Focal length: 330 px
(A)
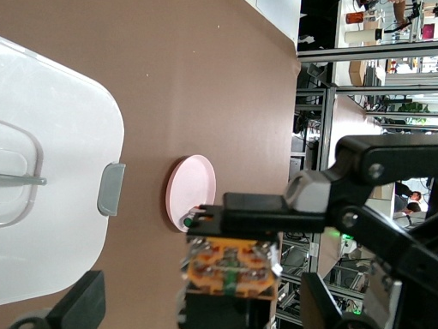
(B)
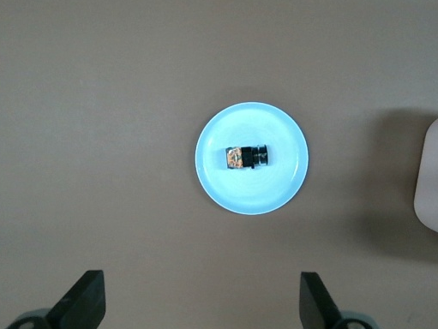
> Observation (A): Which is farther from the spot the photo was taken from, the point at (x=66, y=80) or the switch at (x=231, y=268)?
The point at (x=66, y=80).
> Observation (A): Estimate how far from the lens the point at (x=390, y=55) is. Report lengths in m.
1.146 m.
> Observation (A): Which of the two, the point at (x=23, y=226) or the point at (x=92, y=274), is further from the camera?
The point at (x=23, y=226).
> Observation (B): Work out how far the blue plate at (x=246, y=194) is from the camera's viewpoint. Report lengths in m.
0.566 m.
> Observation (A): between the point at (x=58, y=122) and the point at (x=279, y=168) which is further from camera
The point at (x=279, y=168).
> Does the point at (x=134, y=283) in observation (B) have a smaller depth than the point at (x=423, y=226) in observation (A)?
No.
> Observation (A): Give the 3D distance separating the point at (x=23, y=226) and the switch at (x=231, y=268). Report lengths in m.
0.252 m.
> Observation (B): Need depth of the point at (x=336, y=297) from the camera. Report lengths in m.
0.573 m.
